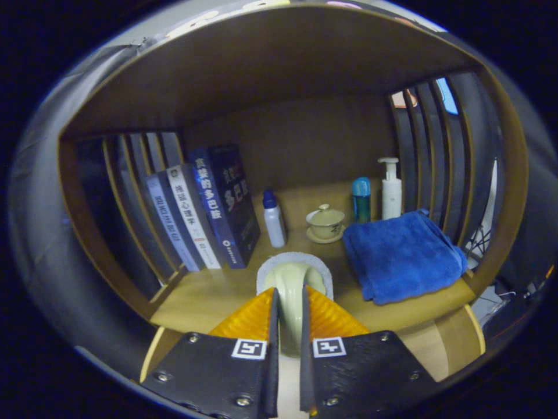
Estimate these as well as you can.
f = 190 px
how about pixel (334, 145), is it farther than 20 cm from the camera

Yes

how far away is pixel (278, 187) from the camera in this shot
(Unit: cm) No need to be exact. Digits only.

45

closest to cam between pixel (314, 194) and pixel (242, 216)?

pixel (242, 216)

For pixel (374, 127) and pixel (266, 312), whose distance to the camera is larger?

pixel (374, 127)

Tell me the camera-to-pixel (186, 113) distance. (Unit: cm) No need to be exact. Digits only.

31

